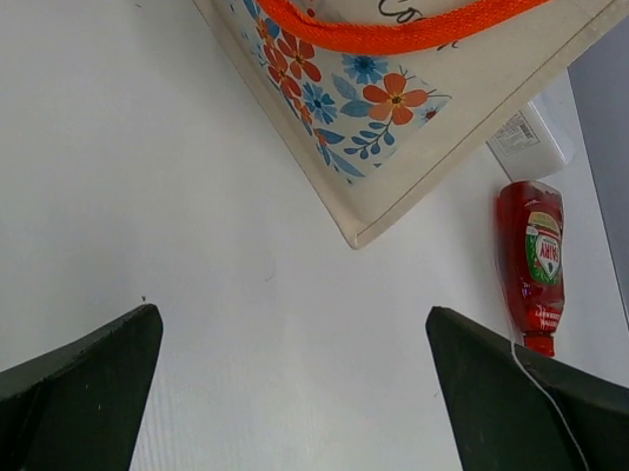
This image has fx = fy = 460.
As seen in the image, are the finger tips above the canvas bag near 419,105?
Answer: No
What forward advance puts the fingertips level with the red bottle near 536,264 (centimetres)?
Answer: Roughly 24.9 cm
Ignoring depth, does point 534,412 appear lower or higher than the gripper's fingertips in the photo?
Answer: Lower
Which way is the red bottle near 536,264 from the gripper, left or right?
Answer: Right
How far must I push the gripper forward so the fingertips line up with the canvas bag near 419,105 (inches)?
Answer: Roughly 7.5 in
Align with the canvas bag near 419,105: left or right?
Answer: Right
